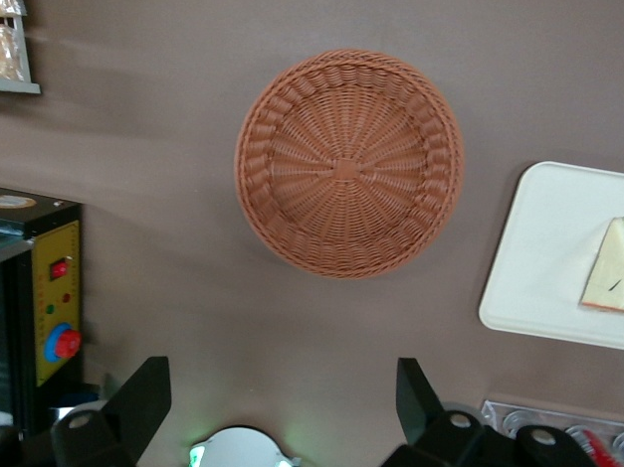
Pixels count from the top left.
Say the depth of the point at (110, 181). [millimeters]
The point at (110, 181) has a depth from the camera of 576 millimeters.
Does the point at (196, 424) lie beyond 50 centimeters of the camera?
yes
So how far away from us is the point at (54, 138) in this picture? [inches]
The camera sees the point at (54, 138) at a depth of 22.1 inches.
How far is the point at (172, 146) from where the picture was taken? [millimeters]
In camera coordinates, the point at (172, 146) has a depth of 557 millimeters.
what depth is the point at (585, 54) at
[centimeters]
The point at (585, 54) sits 49.5 centimeters from the camera.
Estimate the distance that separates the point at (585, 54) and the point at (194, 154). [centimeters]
Measured point to point, the point at (585, 54) and the point at (194, 154) are 53.8 centimeters apart.
